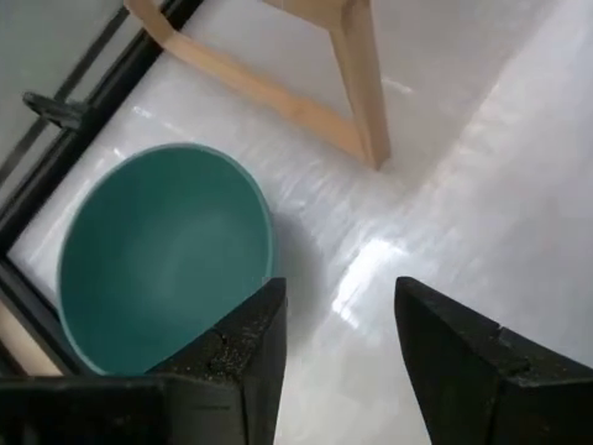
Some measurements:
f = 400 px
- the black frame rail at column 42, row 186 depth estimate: 14.7 inches.
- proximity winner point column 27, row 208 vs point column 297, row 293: Point column 297, row 293.
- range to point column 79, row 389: 1.4 inches.
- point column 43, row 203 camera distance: 15.0 inches.
